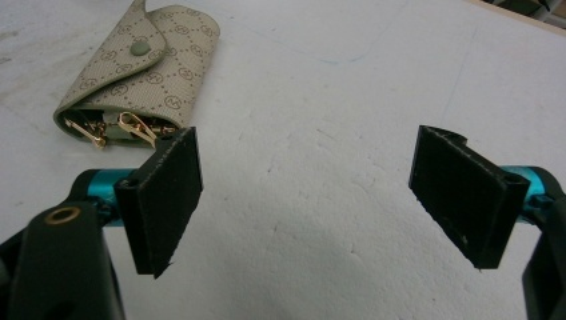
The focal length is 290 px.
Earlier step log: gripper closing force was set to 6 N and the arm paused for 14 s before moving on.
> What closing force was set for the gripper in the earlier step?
6 N
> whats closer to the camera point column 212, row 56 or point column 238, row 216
It looks like point column 238, row 216 is nearer.
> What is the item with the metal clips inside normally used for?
Holding keys
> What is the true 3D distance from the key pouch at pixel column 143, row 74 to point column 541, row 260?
Around 17.4 centimeters, point to point.
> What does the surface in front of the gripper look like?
A scuffed white flat surface
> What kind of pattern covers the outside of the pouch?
It has a repeating monogram-style pattern in a darker brown on beige.
